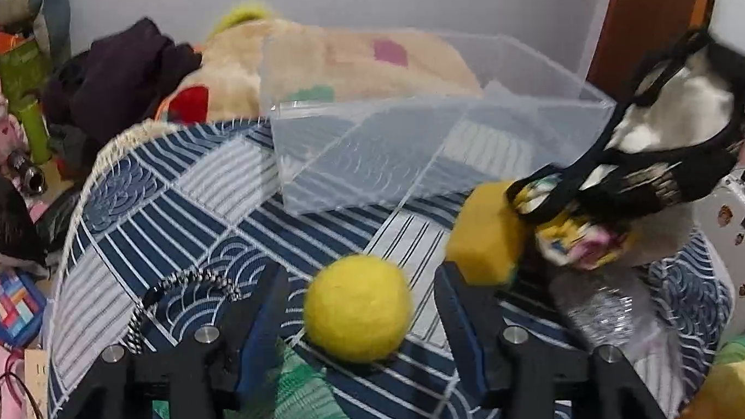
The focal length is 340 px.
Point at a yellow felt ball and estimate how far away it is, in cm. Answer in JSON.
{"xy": [358, 301], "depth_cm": 11.7}
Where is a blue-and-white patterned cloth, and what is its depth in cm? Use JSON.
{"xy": [193, 195], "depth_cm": 21.0}
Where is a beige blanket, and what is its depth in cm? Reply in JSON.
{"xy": [336, 67], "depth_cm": 29.8}
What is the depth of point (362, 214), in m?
0.21
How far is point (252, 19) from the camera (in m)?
1.29
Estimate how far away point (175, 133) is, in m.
0.27
